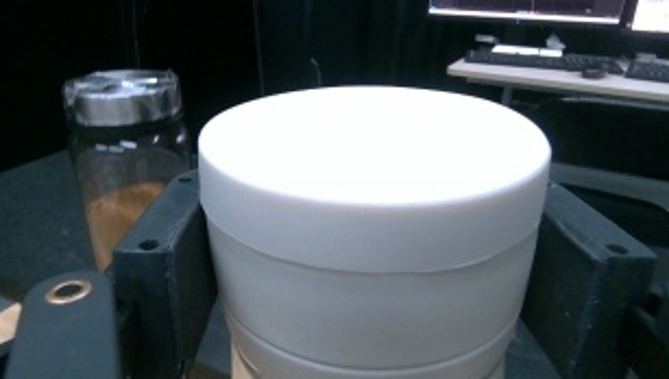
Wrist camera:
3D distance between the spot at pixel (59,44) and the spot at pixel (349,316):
140 cm
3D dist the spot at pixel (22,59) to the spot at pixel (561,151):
129 cm
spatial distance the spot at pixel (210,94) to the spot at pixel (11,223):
119 cm
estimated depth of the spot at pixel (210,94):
144 cm
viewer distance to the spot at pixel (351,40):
195 cm
